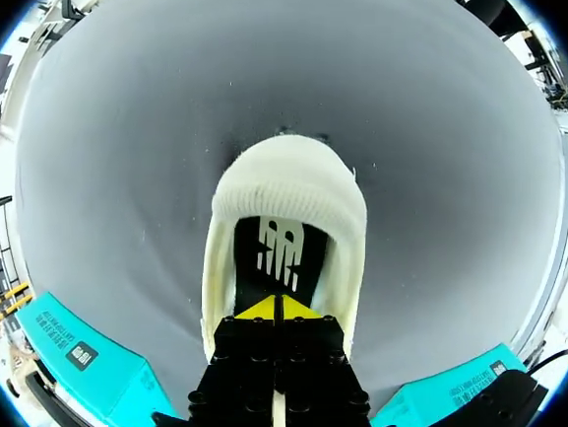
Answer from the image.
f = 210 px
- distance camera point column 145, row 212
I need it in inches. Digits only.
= 6.6
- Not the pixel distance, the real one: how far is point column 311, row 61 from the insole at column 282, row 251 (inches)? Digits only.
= 6.2
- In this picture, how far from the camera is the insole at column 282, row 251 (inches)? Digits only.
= 5.0
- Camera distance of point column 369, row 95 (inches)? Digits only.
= 5.8
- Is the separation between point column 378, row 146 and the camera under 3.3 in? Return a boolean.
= false
